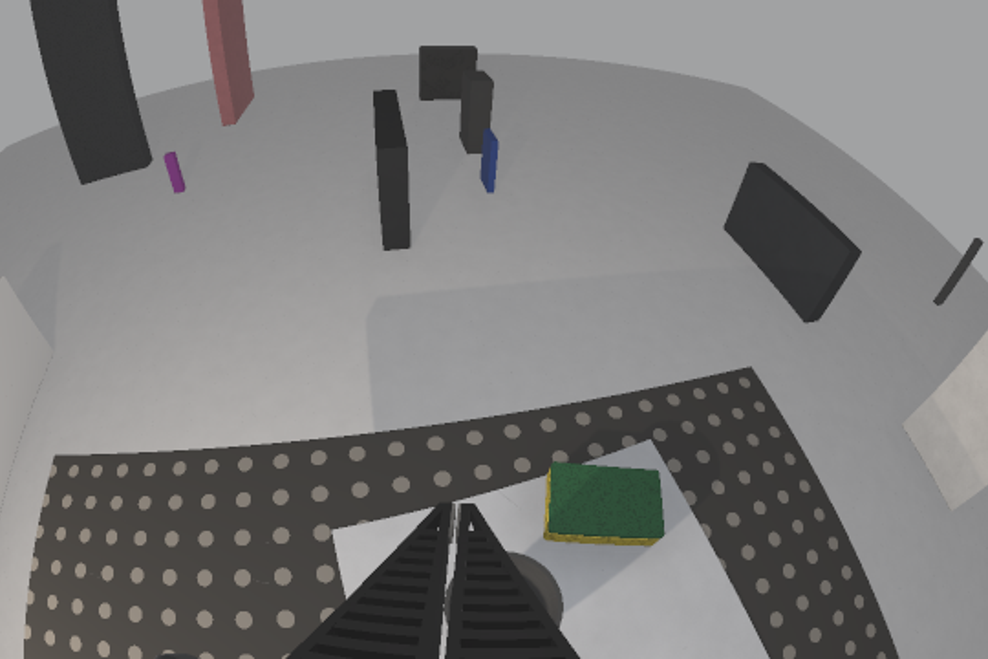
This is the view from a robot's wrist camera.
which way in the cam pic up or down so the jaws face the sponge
down
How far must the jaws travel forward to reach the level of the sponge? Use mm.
about 152 millimeters
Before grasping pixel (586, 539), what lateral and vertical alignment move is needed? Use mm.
87 millimeters right, then 140 millimeters down
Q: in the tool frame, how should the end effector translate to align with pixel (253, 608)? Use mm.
167 millimeters left, then 175 millimeters down
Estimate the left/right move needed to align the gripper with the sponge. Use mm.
100 millimeters right
